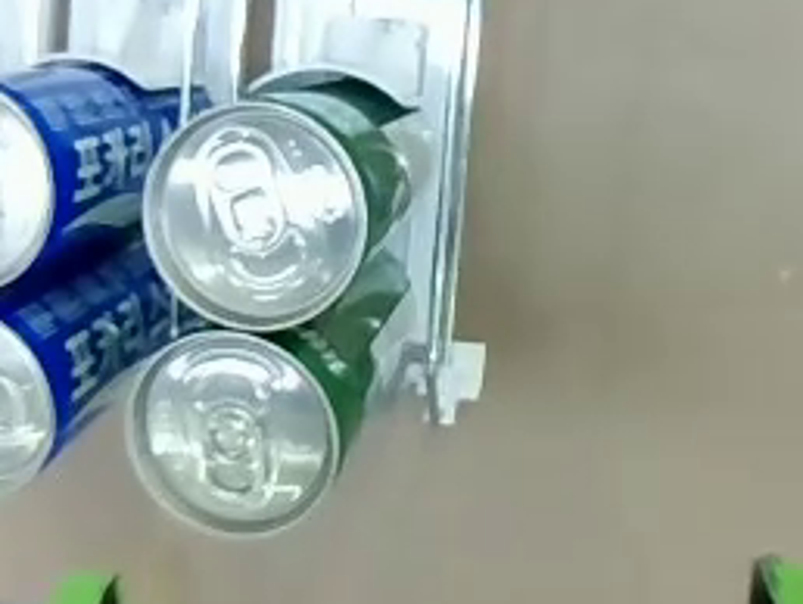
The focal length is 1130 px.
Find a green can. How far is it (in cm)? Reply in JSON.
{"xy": [244, 418], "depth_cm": 25.3}
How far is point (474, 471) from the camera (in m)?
0.402
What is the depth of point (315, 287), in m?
0.246
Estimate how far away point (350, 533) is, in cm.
41.2
